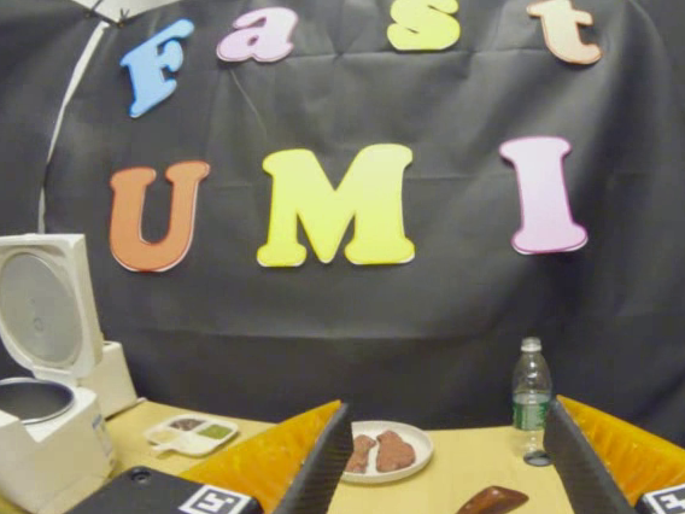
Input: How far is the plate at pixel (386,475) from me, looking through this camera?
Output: 471 mm.
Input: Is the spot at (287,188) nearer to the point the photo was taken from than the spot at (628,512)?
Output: No.
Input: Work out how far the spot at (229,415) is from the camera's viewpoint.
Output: 839 mm.
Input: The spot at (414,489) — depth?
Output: 451 mm.
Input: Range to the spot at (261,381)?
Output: 833 mm.
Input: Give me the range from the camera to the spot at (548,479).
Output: 405 mm.
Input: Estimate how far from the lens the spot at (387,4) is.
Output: 832 mm.
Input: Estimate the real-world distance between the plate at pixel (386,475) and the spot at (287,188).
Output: 683 mm.
